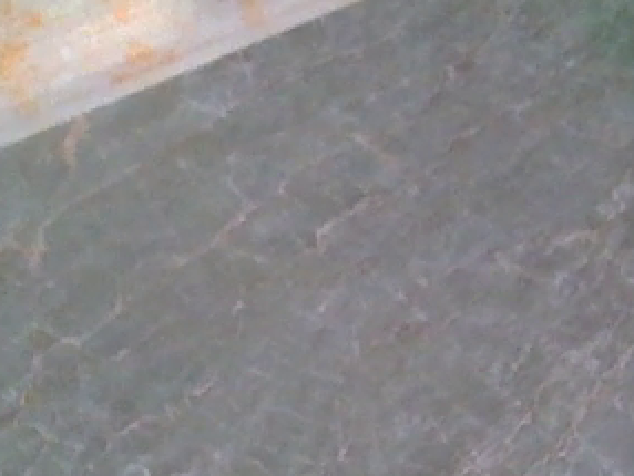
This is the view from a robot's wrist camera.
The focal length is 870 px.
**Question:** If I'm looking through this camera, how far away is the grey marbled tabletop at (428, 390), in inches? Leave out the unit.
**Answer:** 13.7

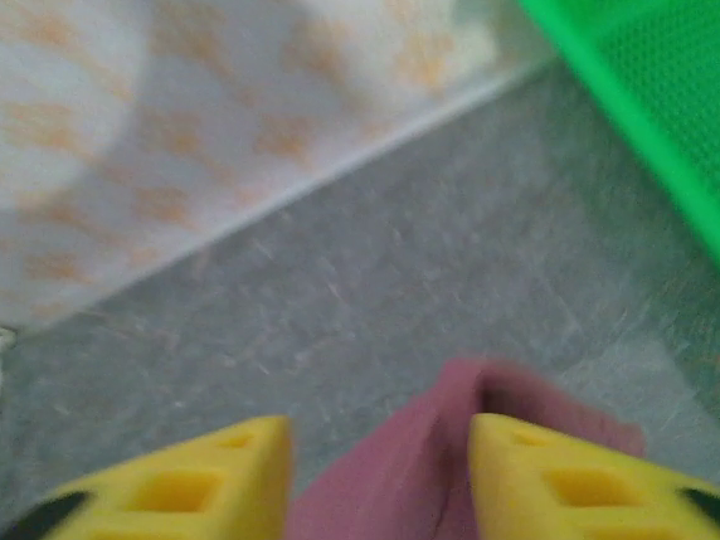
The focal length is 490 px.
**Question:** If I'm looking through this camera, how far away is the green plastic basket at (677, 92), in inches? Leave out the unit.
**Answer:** 13.4

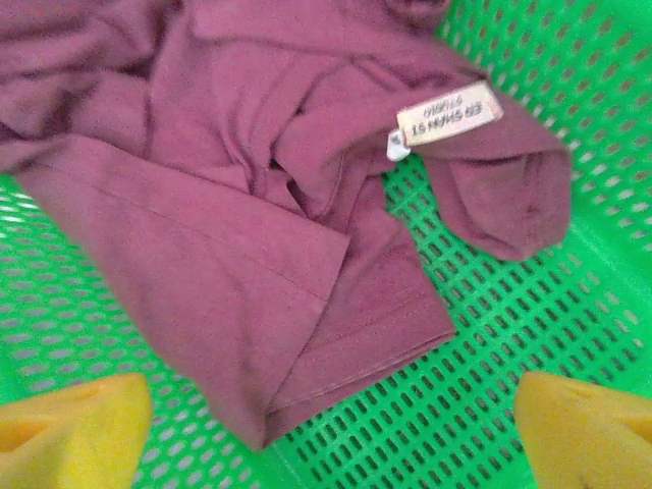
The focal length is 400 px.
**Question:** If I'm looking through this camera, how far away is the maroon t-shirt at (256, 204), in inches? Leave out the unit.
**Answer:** 7.6

